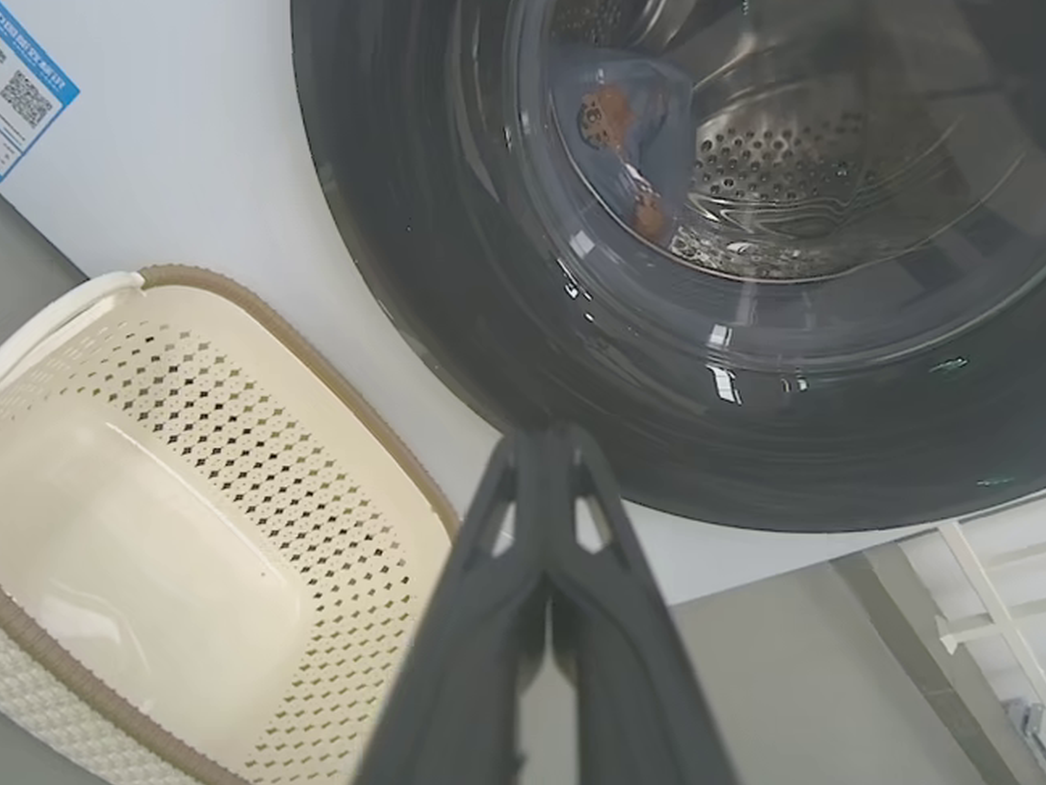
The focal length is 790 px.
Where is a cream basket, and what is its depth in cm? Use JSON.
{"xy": [171, 523], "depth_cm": 50.1}
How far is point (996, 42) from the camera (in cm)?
36.3
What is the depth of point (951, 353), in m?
0.393
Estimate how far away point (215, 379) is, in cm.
48.3
